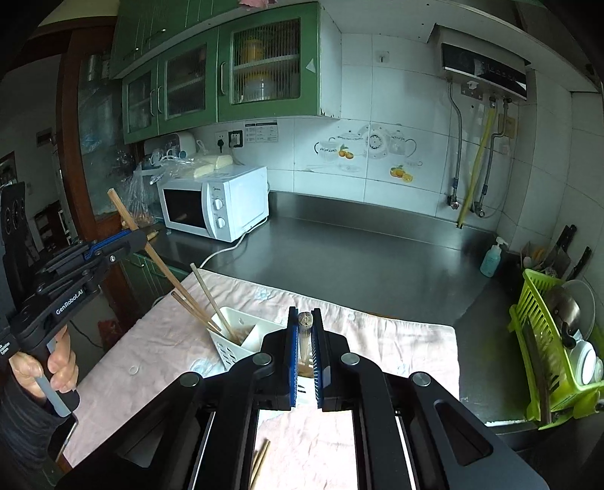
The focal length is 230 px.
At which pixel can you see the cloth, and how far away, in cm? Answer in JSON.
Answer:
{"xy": [378, 339], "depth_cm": 49.4}

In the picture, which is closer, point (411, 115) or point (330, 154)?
point (411, 115)

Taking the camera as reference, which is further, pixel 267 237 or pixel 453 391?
pixel 267 237

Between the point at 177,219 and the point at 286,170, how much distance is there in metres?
0.557

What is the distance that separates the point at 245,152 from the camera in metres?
1.053

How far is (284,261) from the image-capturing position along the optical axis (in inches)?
31.44

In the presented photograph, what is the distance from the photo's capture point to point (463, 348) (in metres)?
0.458

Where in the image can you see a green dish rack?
[555, 354]

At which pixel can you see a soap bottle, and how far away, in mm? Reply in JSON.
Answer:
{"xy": [491, 258], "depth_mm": 690}

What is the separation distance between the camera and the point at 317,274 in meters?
0.737

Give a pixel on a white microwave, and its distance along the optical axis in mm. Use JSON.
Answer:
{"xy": [215, 203], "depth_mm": 801}

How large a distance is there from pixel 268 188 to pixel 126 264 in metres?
0.896

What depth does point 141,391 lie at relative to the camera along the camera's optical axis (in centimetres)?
34.1

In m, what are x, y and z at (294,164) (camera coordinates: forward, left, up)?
(1.013, 0.032, 0.422)

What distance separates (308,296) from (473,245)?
811mm

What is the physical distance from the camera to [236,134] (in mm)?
1014

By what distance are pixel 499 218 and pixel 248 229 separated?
1.126 meters

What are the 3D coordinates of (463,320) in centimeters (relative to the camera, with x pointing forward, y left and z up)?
(54.2, -47.4, -18.9)

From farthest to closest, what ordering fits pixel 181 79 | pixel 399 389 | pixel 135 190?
pixel 135 190
pixel 181 79
pixel 399 389

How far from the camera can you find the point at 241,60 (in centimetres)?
57.5

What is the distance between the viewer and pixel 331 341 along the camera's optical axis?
90 mm
